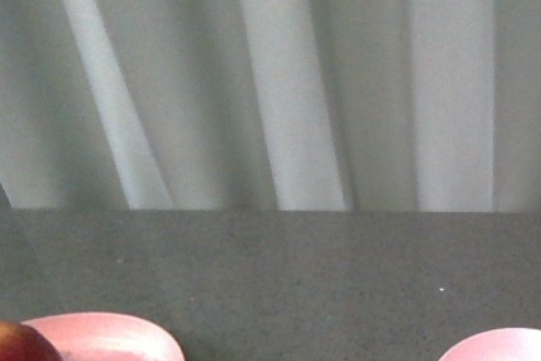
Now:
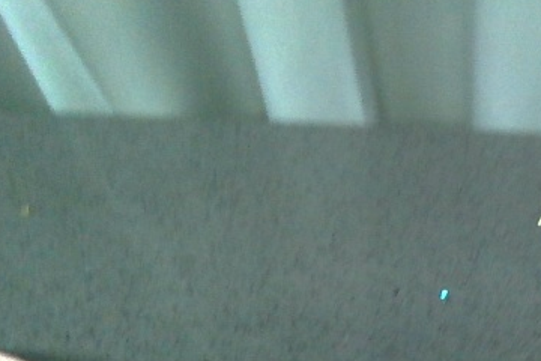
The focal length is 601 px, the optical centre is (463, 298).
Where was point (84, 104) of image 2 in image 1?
[155, 203]
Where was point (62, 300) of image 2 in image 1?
[148, 303]
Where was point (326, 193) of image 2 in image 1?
[319, 246]
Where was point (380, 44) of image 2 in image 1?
[356, 158]
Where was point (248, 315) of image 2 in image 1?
[268, 306]
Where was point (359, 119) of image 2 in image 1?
[342, 208]
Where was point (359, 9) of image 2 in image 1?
[343, 137]
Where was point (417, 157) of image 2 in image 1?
[380, 226]
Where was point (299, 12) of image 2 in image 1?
[305, 139]
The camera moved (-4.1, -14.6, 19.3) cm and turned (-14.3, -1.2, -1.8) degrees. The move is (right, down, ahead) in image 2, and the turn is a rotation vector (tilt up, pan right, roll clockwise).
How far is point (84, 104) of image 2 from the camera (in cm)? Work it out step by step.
Match in image 1: (155, 203)
Lens distortion: small
Corrected for the turn = (155, 203) rotated by (14.3, 1.2, 1.8) degrees = (154, 31)
Shift in y = 31 − 104 = -73 px
Pixels from centre = 31 − 298 = -267 px
Depth = (focal length × move down − pixels from centre × move ahead) / shift = (601 × (-14.6) − (-267) × 19.3) / (-73) = (-8774.6 − (-5153.1)) / (-73) = -3621.5 / (-73) = 49.6 cm
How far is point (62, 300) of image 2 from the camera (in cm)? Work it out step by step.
Match in image 1: (148, 303)
Lens distortion: small
Corrected for the turn = (148, 303) rotated by (14.3, 1.2, 1.8) degrees = (157, 141)
Shift in y = 141 − 300 = -159 px
Pixels from centre = 141 − 298 = -157 px
Depth = (focal length × move down − pixels from centre × move ahead) / shift = (601 × (-14.6) − (-157) × 19.3) / (-159) = (-8774.6 − (-3030.1)) / (-159) = -5744.5 / (-159) = 36.1 cm
